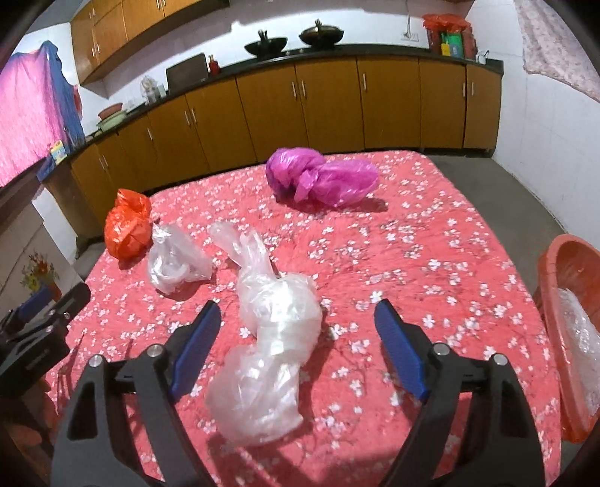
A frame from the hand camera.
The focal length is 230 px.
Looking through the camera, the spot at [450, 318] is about 13.4 centimetres away.
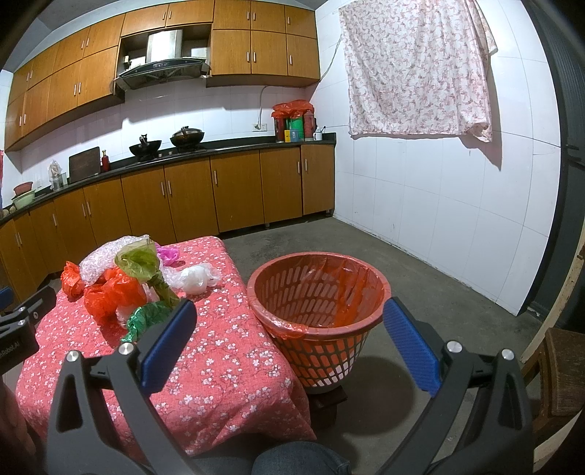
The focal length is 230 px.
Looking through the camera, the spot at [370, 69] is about 126.6 centimetres away.
